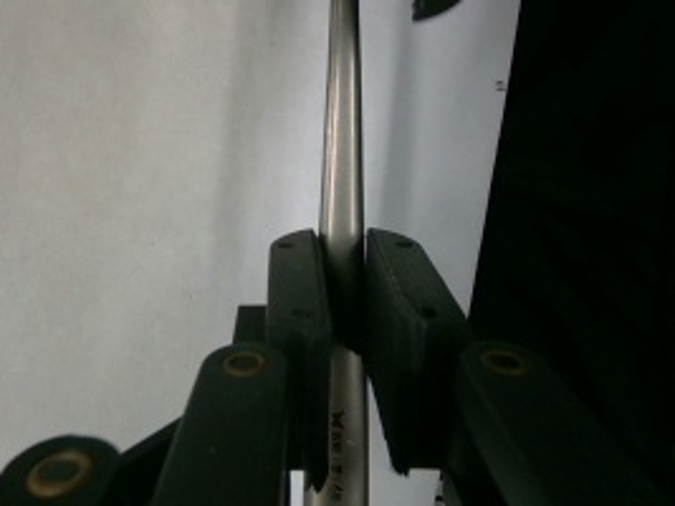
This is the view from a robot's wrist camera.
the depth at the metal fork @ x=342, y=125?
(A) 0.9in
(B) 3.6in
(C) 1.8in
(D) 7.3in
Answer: (B) 3.6in
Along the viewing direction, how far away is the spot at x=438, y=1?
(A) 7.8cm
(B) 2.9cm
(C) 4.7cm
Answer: (A) 7.8cm
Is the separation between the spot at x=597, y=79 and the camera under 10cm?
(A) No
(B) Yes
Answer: (A) No
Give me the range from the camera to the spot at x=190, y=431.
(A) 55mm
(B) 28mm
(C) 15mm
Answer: (A) 55mm
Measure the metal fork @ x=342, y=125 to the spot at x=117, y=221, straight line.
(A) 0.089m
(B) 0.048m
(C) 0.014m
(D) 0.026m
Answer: (A) 0.089m
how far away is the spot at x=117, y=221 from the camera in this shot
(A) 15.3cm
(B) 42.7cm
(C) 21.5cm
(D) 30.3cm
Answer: (A) 15.3cm
